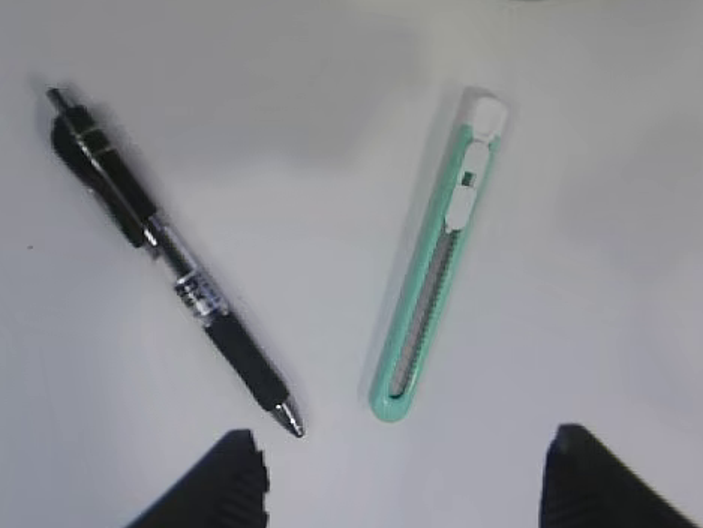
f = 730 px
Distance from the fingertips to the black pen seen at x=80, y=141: 18 cm.
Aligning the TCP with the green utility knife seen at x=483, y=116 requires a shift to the right.
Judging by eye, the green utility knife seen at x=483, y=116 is 27 cm from the camera.
